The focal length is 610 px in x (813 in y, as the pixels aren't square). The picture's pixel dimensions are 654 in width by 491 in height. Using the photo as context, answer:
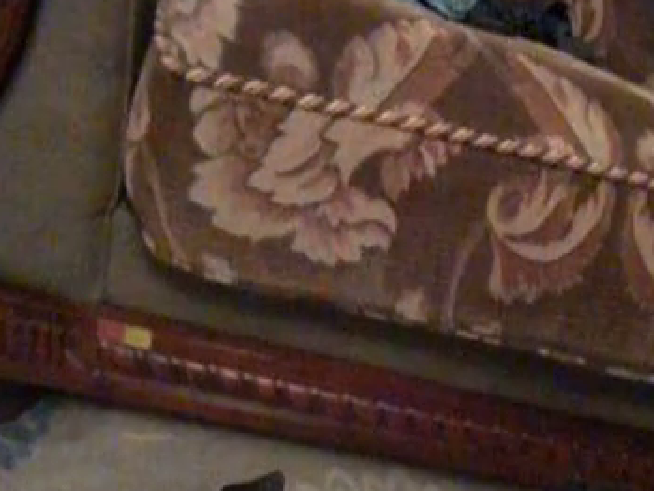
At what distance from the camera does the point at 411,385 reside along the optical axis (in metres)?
0.749

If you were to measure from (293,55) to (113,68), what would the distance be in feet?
0.572

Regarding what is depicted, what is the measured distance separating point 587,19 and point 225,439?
0.895m

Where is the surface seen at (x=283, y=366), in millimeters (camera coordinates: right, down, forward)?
(-48, 108, 729)

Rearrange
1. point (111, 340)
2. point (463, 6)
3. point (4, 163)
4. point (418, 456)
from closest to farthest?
point (4, 163), point (111, 340), point (418, 456), point (463, 6)

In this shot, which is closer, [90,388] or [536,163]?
[536,163]

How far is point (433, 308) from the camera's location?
611mm

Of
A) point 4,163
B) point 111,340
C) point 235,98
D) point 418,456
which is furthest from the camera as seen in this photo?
point 418,456

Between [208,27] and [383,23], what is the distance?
6.39 inches

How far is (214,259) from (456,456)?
1.259 feet

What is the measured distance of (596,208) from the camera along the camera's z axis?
0.596 meters

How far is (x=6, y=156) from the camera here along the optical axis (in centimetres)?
62.8

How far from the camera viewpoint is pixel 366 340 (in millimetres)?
727

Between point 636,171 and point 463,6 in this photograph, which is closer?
point 636,171

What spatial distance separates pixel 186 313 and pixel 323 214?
21.8cm

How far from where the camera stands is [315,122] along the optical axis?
561 mm

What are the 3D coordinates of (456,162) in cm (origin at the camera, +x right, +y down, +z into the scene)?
(12.5, -5.9, 57.7)

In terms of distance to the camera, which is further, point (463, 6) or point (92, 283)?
point (463, 6)

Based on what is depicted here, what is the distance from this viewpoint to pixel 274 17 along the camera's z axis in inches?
22.58

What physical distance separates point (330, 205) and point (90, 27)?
250 millimetres

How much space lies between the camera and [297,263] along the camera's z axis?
0.588 m

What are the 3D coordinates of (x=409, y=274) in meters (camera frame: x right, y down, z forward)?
(0.083, 0.022, 0.596)

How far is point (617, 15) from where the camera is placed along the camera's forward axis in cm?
115.1
